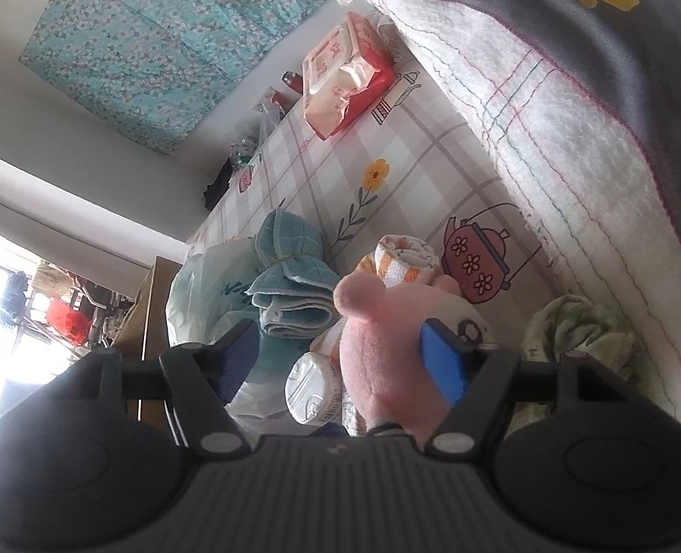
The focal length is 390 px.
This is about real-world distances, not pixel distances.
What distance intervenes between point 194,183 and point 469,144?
204.7 centimetres

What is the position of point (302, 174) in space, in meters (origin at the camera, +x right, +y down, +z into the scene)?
(-0.051, -0.135, 0.516)

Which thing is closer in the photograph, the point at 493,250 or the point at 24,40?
the point at 493,250

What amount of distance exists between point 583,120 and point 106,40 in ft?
6.910

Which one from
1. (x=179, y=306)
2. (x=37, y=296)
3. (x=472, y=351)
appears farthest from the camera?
(x=37, y=296)

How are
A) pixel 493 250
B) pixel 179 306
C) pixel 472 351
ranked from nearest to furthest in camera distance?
pixel 472 351
pixel 493 250
pixel 179 306

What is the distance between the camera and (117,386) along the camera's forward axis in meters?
0.073

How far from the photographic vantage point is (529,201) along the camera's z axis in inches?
7.89

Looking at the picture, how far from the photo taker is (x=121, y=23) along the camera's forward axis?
140.5 cm

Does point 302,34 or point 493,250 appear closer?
point 493,250

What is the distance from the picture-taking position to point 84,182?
5.048 feet

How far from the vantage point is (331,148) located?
47.9cm

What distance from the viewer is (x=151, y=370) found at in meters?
0.086

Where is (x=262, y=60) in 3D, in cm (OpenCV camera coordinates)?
(-39.0, -106.1, 172.9)

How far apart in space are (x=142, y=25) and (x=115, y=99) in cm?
43.3

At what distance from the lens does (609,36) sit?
15.1 centimetres

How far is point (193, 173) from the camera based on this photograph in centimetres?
212.2

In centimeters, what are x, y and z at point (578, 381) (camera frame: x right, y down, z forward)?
(5.4, 2.5, 7.6)

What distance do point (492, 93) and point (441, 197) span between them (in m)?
0.102

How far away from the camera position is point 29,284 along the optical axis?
2.312m

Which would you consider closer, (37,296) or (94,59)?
(94,59)

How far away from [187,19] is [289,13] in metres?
0.499

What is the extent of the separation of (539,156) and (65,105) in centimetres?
232.2
